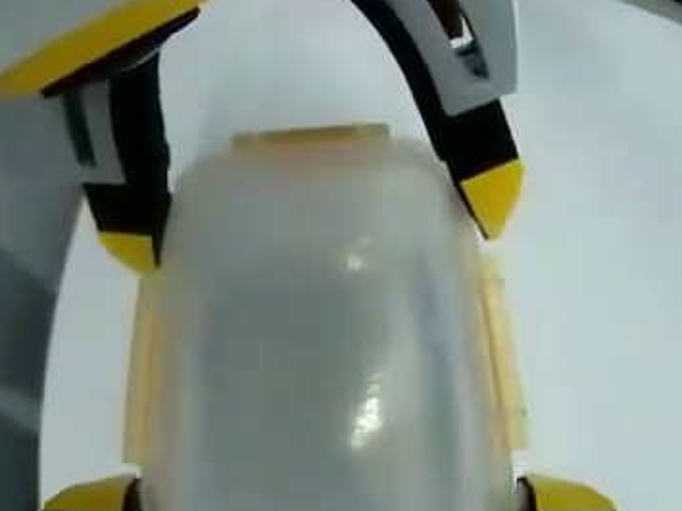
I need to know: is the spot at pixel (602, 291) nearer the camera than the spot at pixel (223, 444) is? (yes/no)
no

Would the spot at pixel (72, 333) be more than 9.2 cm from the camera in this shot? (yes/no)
yes

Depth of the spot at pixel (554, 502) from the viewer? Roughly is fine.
7 cm

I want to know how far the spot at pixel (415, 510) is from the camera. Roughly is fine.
10 cm

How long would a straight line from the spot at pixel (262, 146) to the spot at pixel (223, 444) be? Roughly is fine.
11 cm

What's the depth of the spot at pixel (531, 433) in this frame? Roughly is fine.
16 cm

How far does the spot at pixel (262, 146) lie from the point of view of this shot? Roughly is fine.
15 cm

